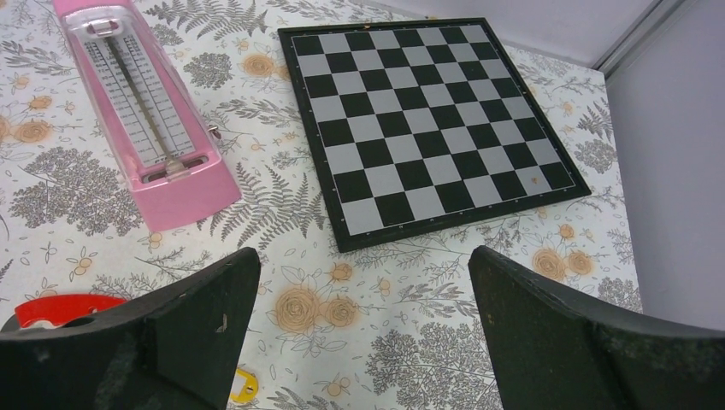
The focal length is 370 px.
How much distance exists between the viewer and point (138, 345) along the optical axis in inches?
2.85

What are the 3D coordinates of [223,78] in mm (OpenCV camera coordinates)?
(-176, -162, 454)

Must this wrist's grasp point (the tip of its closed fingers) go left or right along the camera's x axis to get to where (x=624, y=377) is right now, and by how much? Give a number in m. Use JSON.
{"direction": "right", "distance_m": 0.044}

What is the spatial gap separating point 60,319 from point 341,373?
0.24 meters

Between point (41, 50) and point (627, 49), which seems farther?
point (627, 49)

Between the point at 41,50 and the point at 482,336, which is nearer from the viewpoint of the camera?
the point at 482,336

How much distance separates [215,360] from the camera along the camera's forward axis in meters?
0.11

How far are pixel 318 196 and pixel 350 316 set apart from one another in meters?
0.13

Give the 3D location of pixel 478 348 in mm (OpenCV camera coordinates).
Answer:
(110, 136, 360)

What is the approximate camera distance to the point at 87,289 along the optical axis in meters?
0.33

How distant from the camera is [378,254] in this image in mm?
386

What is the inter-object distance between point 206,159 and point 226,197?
0.181ft

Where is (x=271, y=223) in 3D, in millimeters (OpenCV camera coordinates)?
(-97, 15, 381)

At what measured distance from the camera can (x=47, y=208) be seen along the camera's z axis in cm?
34.9

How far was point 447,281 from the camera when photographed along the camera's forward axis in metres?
0.39

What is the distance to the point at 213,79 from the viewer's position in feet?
1.48

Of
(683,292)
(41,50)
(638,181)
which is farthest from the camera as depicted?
(638,181)

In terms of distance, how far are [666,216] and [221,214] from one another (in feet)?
1.68

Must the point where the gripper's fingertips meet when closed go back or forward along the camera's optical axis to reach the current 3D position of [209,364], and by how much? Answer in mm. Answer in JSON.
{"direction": "back", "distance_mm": 46}

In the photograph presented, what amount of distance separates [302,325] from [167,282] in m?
0.13

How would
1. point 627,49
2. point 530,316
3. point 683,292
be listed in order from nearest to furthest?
point 530,316
point 683,292
point 627,49

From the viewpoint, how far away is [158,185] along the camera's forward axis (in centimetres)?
31.1

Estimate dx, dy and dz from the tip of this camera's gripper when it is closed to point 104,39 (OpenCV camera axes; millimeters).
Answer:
(-155, -119, 68)

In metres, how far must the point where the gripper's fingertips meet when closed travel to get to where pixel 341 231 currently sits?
0.22

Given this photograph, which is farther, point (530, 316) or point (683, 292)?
point (683, 292)

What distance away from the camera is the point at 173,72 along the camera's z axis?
0.26 meters

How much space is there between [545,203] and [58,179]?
20.36 inches
